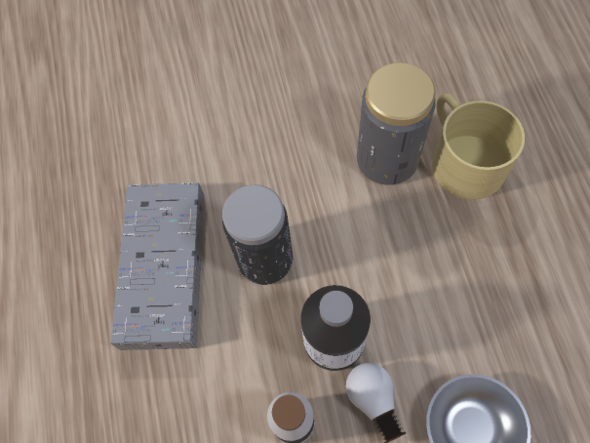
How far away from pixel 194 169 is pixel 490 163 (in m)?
0.365

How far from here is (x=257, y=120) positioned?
78.7 cm

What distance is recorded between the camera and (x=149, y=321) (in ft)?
2.132

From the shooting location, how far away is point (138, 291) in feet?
2.179

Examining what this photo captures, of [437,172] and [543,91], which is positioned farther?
[543,91]

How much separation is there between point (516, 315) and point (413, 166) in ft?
0.666

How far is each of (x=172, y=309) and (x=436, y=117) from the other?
0.406 meters

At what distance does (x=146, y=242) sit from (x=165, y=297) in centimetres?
7.0

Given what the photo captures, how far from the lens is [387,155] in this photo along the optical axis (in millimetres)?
672

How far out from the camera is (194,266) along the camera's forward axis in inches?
26.51

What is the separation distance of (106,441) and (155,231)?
0.230m

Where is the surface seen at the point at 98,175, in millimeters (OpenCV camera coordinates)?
(-249, -59, 766)

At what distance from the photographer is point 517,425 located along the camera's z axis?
60.9 centimetres

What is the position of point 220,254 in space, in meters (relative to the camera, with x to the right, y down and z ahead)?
(-0.087, 0.038, 0.715)

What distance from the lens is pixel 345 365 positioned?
636 millimetres

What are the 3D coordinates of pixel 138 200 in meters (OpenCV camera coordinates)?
(-0.182, -0.025, 0.709)

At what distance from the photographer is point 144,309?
655 millimetres

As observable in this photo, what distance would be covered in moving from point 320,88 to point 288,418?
1.442ft

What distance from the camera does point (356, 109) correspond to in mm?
787
